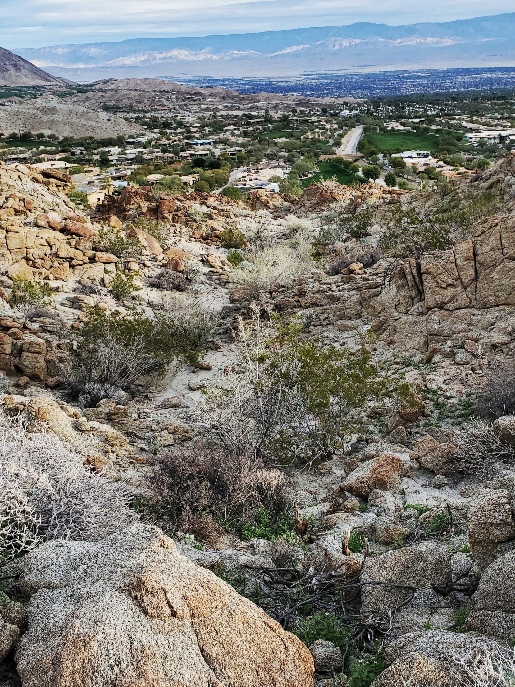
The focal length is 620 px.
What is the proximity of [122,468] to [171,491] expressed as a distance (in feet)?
3.61

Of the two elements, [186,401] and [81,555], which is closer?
[81,555]

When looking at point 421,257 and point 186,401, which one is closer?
point 186,401

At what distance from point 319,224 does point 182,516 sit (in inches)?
789

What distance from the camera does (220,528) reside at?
6.56 metres

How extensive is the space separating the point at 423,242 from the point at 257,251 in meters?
7.93

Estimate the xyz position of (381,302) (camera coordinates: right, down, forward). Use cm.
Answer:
(277, -91, 1378)

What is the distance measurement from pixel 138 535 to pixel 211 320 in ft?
36.6

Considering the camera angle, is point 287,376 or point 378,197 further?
point 378,197

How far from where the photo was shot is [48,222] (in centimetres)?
1846

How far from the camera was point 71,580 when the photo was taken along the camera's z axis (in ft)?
12.3

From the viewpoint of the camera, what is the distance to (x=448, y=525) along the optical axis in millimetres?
5965

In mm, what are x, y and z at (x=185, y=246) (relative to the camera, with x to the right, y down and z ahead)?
(-2491, -3367, 21917)

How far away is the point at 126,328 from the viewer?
1213 cm

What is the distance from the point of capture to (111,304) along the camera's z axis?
15.9 metres

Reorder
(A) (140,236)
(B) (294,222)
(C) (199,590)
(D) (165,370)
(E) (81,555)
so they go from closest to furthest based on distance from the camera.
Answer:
(C) (199,590) → (E) (81,555) → (D) (165,370) → (A) (140,236) → (B) (294,222)

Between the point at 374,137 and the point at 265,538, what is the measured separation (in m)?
57.7

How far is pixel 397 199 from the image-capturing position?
2421cm

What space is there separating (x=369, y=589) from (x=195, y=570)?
1.77 metres

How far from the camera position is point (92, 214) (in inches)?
928

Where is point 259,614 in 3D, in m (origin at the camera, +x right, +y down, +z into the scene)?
(0.01, 1.55, 3.51)

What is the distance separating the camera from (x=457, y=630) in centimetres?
396

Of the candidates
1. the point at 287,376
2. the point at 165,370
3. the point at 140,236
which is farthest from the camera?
the point at 140,236
